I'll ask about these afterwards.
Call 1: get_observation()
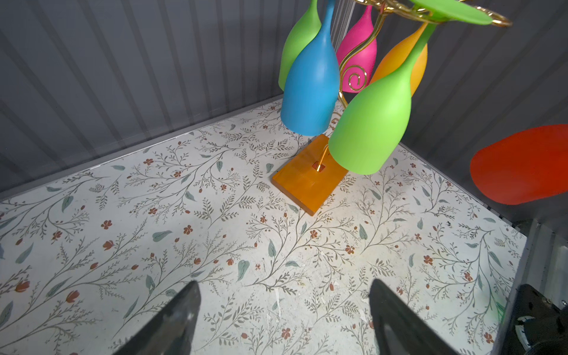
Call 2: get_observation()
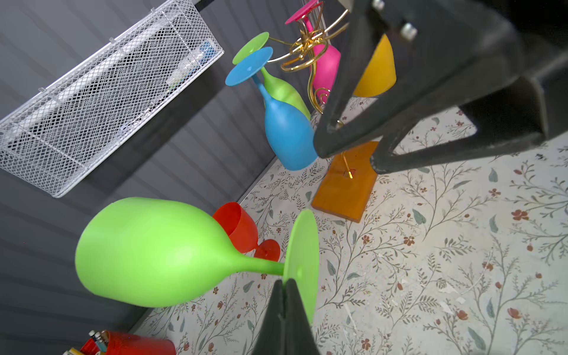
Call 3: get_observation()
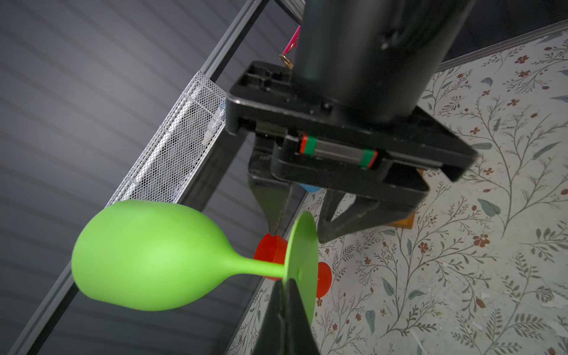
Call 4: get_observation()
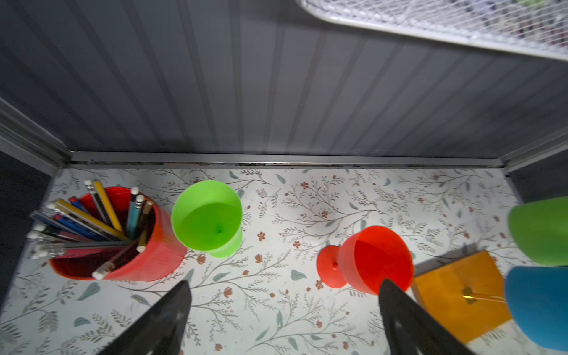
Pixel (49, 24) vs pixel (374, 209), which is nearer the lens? Pixel (49, 24)
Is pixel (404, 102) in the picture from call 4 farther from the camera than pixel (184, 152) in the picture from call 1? No
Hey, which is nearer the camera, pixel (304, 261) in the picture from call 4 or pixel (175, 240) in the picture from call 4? Pixel (175, 240) in the picture from call 4
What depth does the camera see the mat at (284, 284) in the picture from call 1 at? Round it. 34cm
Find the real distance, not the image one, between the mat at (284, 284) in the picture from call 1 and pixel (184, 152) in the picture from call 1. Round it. 36cm
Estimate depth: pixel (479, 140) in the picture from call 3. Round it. 35cm
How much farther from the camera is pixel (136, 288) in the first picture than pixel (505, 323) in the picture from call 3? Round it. 8cm
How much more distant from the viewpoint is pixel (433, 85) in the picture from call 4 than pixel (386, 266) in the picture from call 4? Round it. 5cm
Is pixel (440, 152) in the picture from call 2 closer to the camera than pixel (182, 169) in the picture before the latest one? Yes
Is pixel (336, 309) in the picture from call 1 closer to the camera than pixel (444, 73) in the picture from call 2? No
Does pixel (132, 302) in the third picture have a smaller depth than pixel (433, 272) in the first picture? Yes
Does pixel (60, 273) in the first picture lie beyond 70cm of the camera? No
